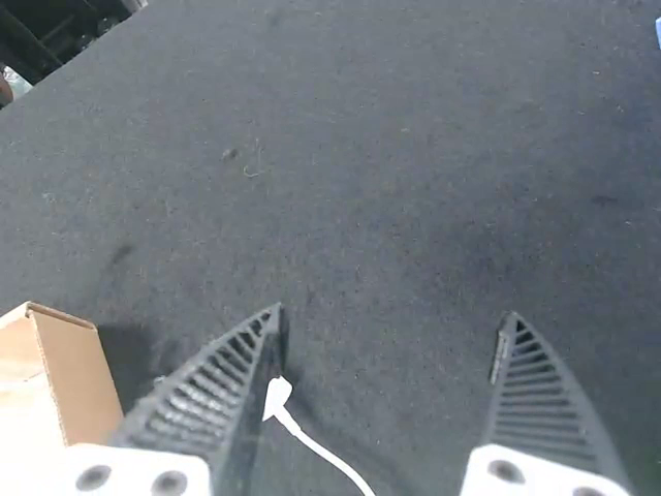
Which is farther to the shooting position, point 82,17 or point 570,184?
point 82,17

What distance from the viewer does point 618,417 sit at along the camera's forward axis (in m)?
0.18

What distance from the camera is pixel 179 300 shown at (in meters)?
0.25

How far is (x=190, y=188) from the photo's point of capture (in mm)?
269

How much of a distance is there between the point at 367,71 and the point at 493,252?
12.1 cm

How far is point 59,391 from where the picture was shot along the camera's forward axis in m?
0.20

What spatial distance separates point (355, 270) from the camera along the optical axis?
22.7 centimetres

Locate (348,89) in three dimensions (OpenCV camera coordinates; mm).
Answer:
(14, -85, 259)

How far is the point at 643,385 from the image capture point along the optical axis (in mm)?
182

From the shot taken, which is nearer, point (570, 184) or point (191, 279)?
point (570, 184)

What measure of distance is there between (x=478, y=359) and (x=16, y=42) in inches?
43.08

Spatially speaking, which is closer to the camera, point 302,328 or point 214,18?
point 302,328

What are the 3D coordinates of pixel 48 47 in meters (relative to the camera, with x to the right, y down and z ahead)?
(-0.586, -0.417, 0.996)

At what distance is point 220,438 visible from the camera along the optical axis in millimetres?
85

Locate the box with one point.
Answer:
[41, 363]

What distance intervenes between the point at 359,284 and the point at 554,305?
0.08 m

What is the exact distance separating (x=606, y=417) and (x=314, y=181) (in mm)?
166

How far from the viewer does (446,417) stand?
19.8cm
